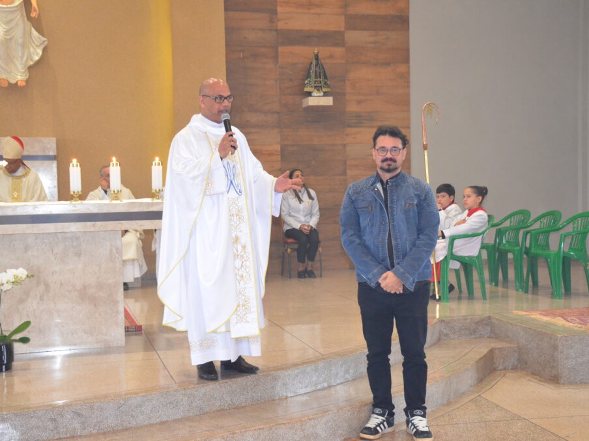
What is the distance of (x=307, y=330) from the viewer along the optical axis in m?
5.04

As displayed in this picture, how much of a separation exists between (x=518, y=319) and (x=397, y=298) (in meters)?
2.23

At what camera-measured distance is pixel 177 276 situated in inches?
150

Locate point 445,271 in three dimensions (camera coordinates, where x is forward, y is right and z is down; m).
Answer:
(6.30, 1.37, 0.46)

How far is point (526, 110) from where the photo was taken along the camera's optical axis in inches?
383

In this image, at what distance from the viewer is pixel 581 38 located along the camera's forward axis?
9828mm

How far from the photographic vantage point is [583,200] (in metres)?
9.92

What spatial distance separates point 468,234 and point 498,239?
0.97m

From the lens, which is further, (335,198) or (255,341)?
(335,198)

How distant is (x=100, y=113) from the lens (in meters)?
8.20

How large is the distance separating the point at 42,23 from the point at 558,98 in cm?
690

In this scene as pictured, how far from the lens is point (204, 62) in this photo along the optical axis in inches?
316

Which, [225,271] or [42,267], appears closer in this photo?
[225,271]

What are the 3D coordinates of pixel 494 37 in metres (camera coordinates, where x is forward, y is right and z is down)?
(9.60, 2.76, -2.53)

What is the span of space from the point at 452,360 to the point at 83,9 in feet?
19.7

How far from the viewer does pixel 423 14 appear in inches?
368

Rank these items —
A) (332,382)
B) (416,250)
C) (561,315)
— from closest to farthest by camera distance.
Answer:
(416,250) < (332,382) < (561,315)

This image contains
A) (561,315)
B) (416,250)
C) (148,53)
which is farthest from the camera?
(148,53)

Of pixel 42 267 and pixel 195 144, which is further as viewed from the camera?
pixel 42 267

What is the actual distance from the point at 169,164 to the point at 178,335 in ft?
5.17

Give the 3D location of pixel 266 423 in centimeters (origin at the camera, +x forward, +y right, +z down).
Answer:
(343, -14, 101)

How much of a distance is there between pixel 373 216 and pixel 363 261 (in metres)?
0.24

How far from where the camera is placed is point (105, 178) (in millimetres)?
7688
